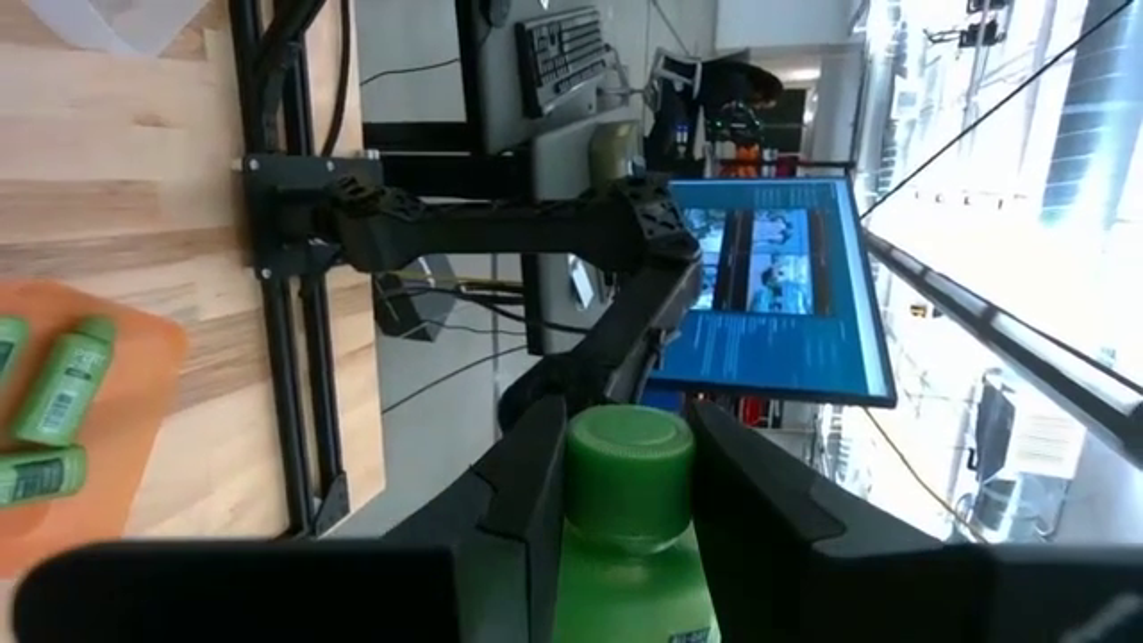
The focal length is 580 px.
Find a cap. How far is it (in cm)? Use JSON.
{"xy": [629, 456], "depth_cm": 8.7}
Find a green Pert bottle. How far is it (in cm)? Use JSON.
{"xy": [633, 599], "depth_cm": 9.0}
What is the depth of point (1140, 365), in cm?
247.3
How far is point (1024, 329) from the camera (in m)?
2.468
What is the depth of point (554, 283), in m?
1.097
